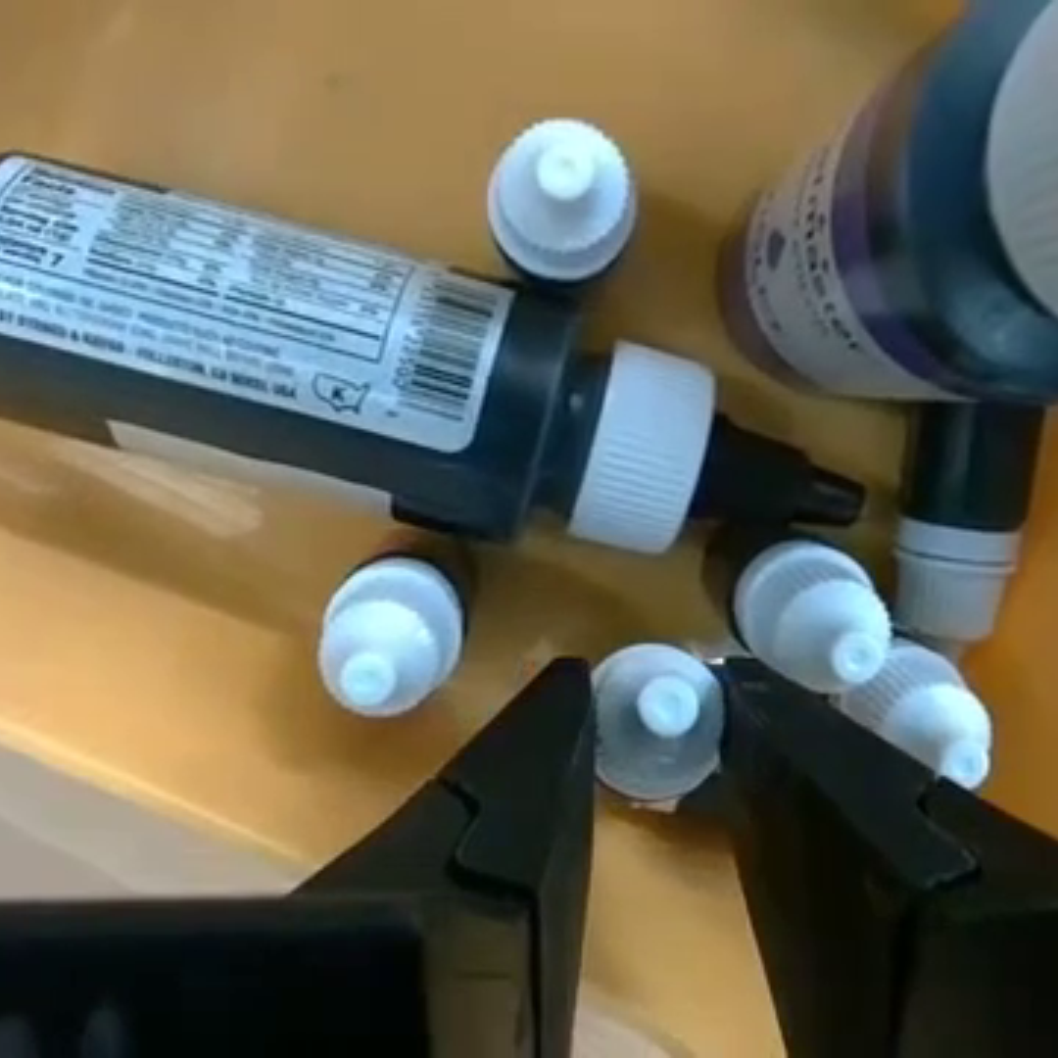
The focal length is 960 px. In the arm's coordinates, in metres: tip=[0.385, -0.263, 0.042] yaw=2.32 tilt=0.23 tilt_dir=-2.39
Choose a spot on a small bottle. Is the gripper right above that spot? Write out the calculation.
Small bottle: at (653, 706)
Going straight down, the gripper lands at: (666, 693)
Gap right in the image ~ -0.001 m
Gap up in the image ~ 0.001 m
Image right, in the arm's axes = (cos(yaw), sin(yaw)) = (cos(2.32), sin(2.32)) = (-0.681, 0.732)
Image up, in the arm's axes = (-sin(yaw), cos(yaw)) = (-0.732, -0.681)
Move = gap right * image right + gap up * image up = -0.001 * (-0.681, 0.732) + 0.001 * (-0.732, -0.681) = (0.000, -0.001) m
Goal = tip + move = (0.385, -0.263) + (0.000, -0.001) = (0.385, -0.264) m
Distance to move = sqrt(0.000**2 + (-0.001)**2) = 0.001 m
Lined up (within 0.02 m)? 0.001 < 0.02, so yes
